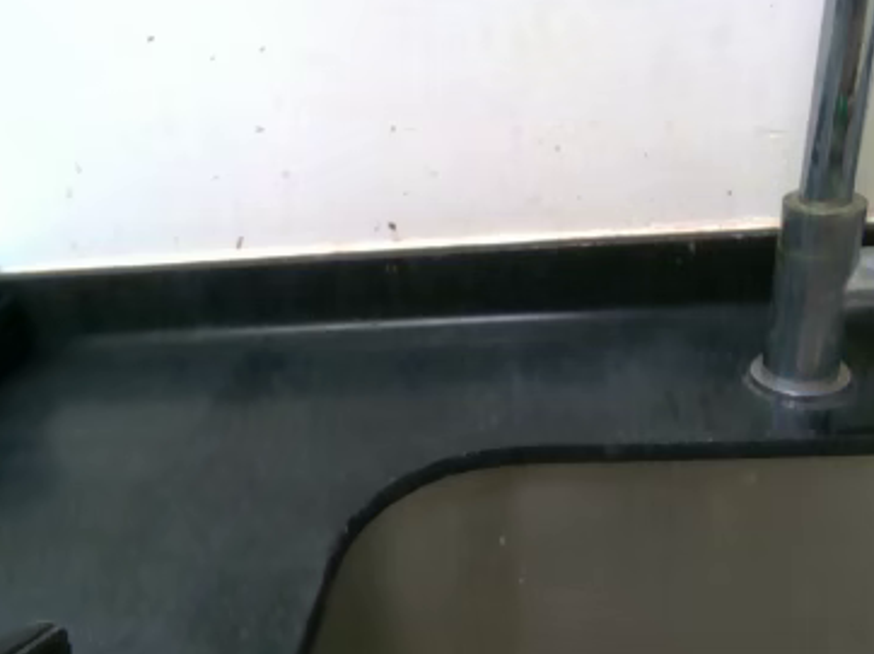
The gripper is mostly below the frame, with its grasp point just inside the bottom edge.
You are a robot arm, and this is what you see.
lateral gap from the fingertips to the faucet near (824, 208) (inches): right by 6
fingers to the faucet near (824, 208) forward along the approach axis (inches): 11
